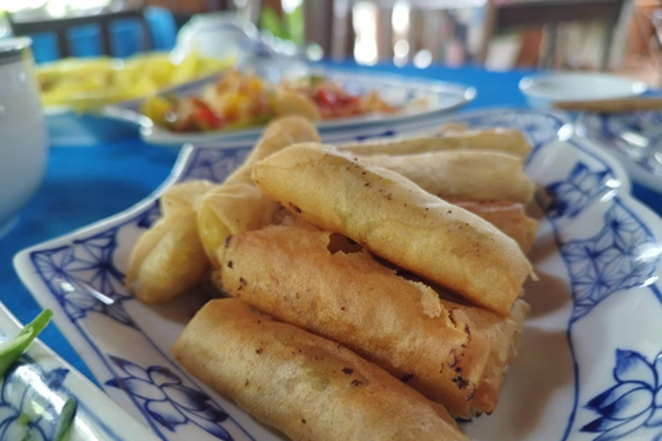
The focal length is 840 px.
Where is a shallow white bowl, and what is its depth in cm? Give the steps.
Position in the image: (577, 87)
Endpoints: (520, 90), (646, 86)
Size in the image = sqrt((646 - 520)**2 + (90 - 86)**2) = 126 px
Actual size ~ 9.6 cm
Distance = focal length * actual size / size in the image = 840 * 9.6 / 126 = 64.0 cm
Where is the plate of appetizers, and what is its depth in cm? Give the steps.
Position in the image: (293, 97)
Endpoints: (119, 110), (475, 91)
Size in the image = sqrt((475 - 119)**2 + (110 - 91)**2) = 357 px
Actual size ~ 25.3 cm
Distance = focal length * actual size / size in the image = 840 * 25.3 / 357 = 59.5 cm
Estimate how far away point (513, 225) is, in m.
0.39
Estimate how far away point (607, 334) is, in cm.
36.0
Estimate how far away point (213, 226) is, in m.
0.38
